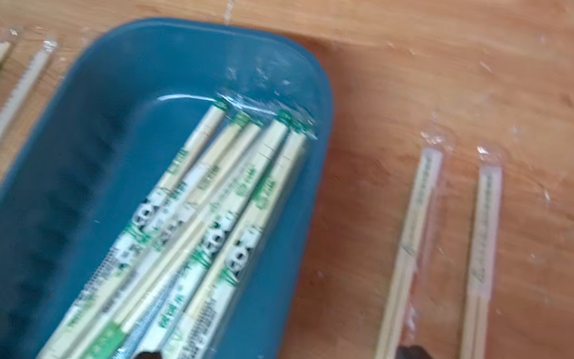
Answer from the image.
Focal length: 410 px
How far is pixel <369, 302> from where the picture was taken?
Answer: Roughly 0.243 meters
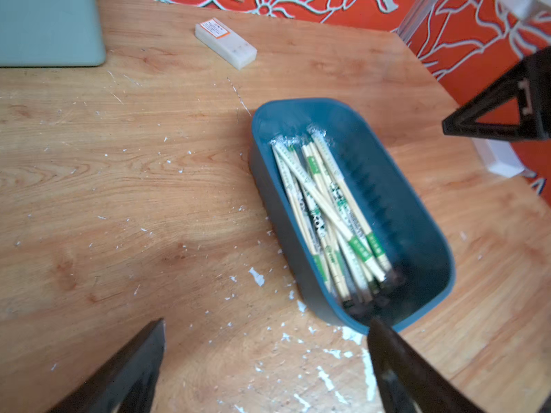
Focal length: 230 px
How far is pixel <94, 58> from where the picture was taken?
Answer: Roughly 0.268 meters
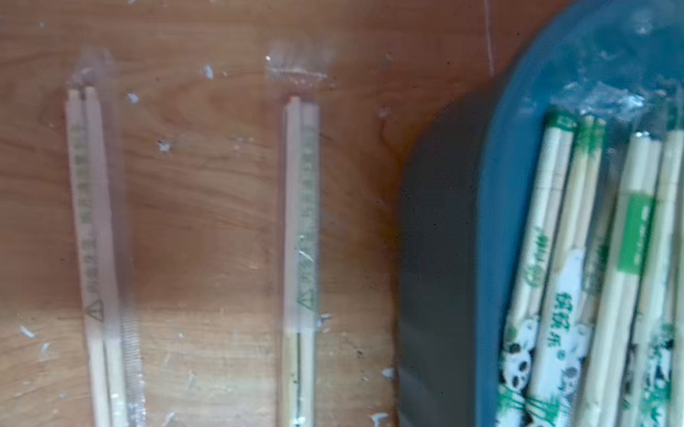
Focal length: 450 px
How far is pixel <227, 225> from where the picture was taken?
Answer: Roughly 0.153 meters
